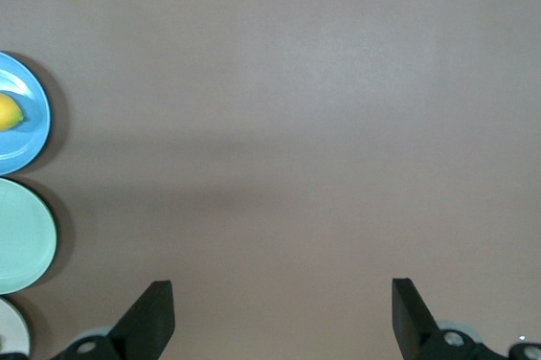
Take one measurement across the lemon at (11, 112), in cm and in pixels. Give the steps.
Actual span: about 4.5 cm
Edges: (11, 98), (11, 127)
Span in the image = 127 - 98 = 29 px
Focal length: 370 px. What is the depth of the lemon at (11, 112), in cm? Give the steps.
Distance from the camera = focal length * actual span / span in the image = 370 * 4.5 / 29 = 57.4 cm
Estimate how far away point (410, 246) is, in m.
0.671
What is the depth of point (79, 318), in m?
0.652
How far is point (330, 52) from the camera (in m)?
0.606
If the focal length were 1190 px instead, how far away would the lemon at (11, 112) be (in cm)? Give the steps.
Distance from the camera = focal length * actual span / span in the image = 1190 * 4.5 / 29 = 184.7 cm
